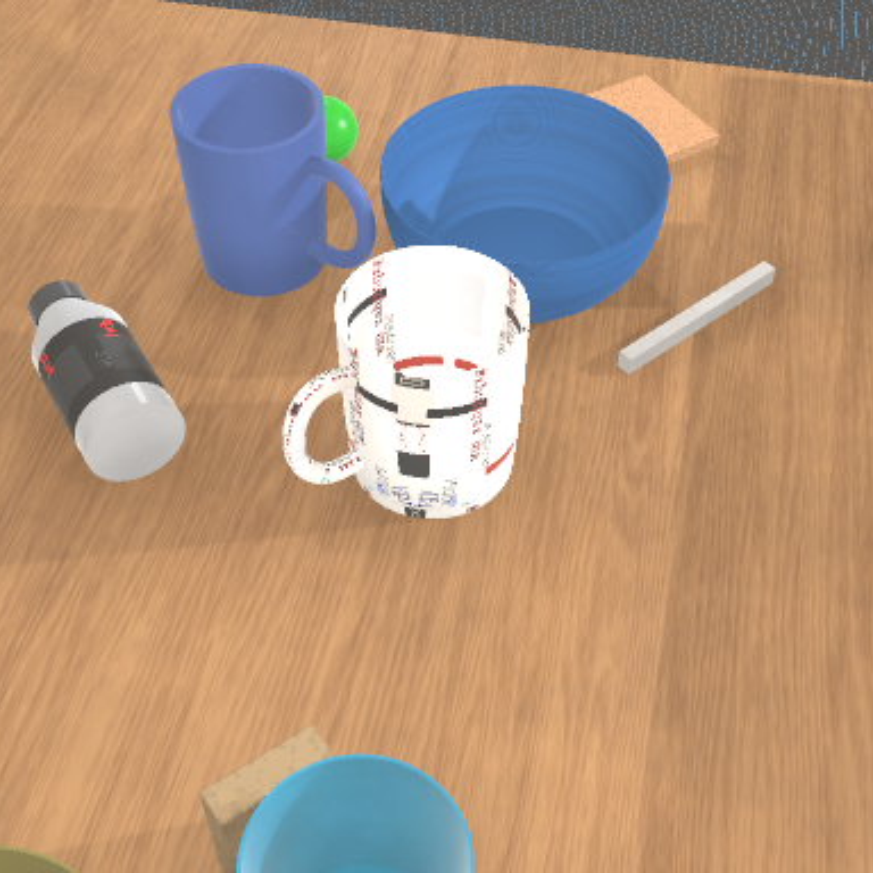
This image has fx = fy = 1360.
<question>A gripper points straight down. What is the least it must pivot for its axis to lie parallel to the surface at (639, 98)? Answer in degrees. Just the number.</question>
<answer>90</answer>
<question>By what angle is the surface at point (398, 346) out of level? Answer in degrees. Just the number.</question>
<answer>88</answer>
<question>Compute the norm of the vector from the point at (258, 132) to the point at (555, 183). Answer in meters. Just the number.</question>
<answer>0.17</answer>
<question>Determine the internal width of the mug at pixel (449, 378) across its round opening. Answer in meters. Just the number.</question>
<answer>0.08</answer>
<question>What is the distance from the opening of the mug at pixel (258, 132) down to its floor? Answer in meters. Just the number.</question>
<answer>0.09</answer>
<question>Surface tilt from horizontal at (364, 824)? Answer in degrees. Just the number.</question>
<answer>86</answer>
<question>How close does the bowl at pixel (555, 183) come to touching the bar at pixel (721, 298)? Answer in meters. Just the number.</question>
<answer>0.03</answer>
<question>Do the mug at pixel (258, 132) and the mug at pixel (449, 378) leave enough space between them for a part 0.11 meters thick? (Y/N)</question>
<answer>N</answer>
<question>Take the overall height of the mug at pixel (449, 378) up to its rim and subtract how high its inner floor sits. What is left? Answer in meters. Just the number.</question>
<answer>0.09</answer>
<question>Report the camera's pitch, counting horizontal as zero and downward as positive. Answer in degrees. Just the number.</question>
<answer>48</answer>
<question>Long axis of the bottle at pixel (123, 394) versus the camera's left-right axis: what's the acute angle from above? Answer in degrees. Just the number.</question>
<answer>60</answer>
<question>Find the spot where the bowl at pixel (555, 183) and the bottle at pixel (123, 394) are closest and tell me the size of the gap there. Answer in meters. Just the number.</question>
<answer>0.14</answer>
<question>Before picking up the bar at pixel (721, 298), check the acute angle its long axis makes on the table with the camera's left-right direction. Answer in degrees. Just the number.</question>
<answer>39</answer>
